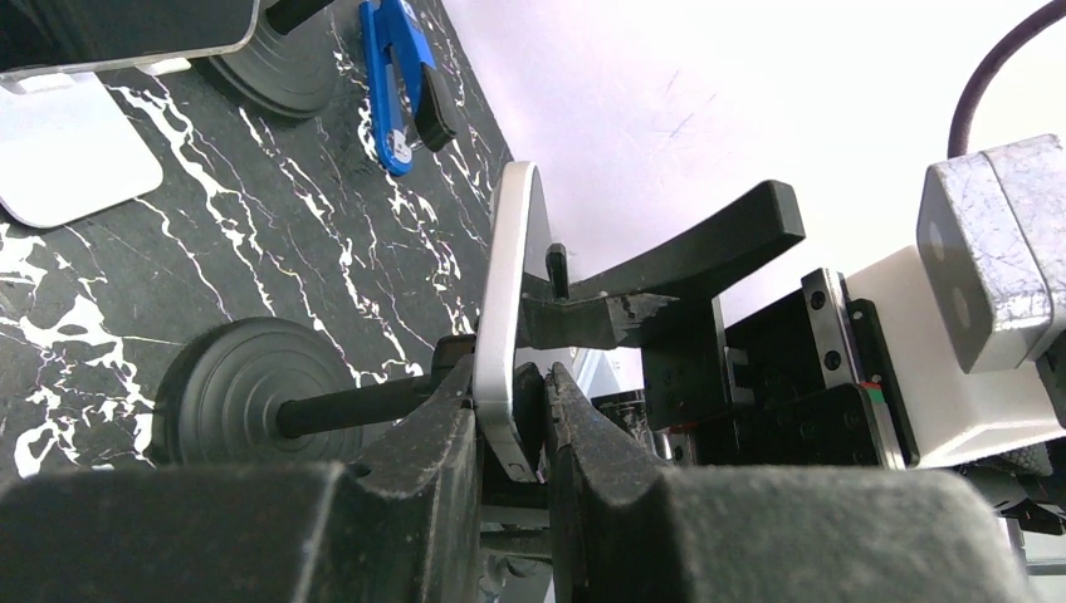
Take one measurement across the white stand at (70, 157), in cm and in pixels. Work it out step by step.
Actual size ≈ 5.6 cm
Edges: (44, 85), (91, 214)
Size in pixels = √((91 - 44)² + (214 - 85)²) = 137 px
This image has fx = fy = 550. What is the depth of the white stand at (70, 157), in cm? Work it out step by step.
Distance = focal length · actual size / size in pixels = 550 · 5.6 / 137 = 22.5 cm
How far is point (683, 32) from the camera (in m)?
0.56
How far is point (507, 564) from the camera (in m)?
0.43
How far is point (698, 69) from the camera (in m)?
0.57
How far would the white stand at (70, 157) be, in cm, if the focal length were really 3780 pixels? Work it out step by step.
Distance = focal length · actual size / size in pixels = 3780 · 5.6 / 137 = 154.5 cm
